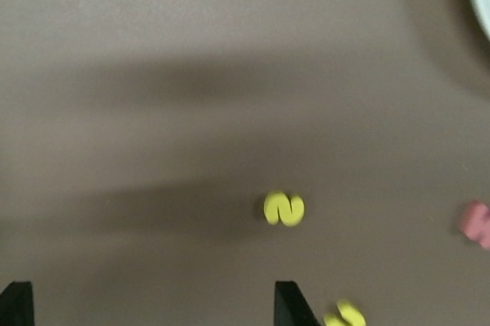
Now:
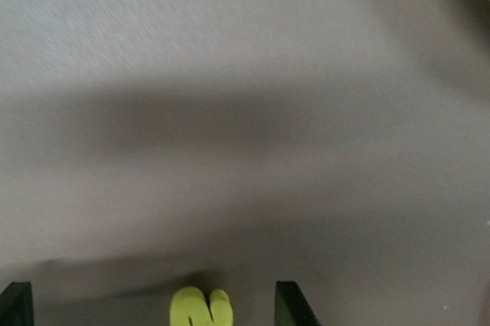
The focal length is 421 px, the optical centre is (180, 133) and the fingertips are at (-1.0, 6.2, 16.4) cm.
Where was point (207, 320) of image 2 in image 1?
[288, 210]
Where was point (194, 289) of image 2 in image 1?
[281, 191]
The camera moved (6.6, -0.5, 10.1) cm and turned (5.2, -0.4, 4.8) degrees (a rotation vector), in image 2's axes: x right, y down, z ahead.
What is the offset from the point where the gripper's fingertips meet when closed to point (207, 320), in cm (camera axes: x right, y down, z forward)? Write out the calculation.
Match in image 1: (288, 210)
Lens distortion: small
With the camera's turn undone = (288, 210) rotated by (-5.2, 0.4, -4.8) degrees = (301, 241)
Disparity in x = 301 - 207 = 94 px
Pixels from centre = 301 - 180 = 121 px
Depth = (focal length * move right - pixels from centre * move ahead) / disparity = (421 * 6.6 - 121 * 10.1) / 94 = (2778.6 - 1222.1) / 94 = 1556.5 / 94 = 16.6 cm
Right of the camera = (x - centre x) * depth / focal length = (207 - 180) * 16.6 / 421 = 1.1 cm
Down from the camera = (y - centre y) * depth / focal length = (320 - 133) * 16.6 / 421 = 7.4 cm
From the fingertips = (right, down, depth) - fingertips = (1.1, 7.4, 16.6) - (-1.0, 6.2, 16.4) = (2.1, 1.2, 0.2) cm
Between the fingers? maybe
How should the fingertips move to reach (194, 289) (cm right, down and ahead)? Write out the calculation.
Match in image 1: (281, 191)
Lens distortion: small
With the camera's turn undone = (281, 191) rotated by (-5.2, 0.4, -4.8) degrees = (292, 222)
Disparity in x = 292 - 194 = 98 px
Pixels from centre = 292 - 180 = 112 px
Depth = (focal length * move right - pixels from centre * move ahead) / disparity = (421 * 6.6 - 112 * 10.1) / 98 = (2778.6 - 1131.2) / 98 = 1647.4 / 98 = 16.8 cm
Right of the camera = (x - centre x) * depth / focal length = (194 - 180) * 16.8 / 421 = 0.6 cm
Down from the camera = (y - centre y) * depth / focal length = (289 - 133) * 16.8 / 421 = 6.2 cm
From the fingertips = (right, down, depth) - fingertips = (0.6, 6.2, 16.8) - (-1.0, 6.2, 16.4) = (1.6, 0.0, 0.4) cm
Between the fingers? yes
